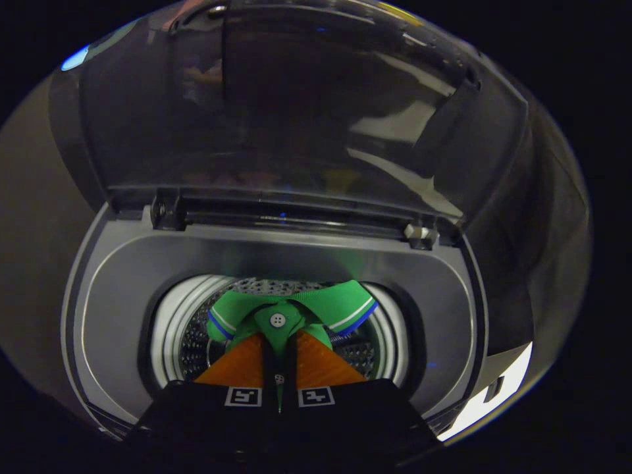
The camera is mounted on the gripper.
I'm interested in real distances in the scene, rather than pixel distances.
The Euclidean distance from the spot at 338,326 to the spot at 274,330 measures 4.2cm.
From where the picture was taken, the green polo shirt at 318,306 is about 13.9cm away.
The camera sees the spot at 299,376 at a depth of 8.0cm.
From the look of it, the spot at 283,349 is 11.4cm from the camera.
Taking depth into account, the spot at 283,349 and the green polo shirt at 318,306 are 4.1cm apart.
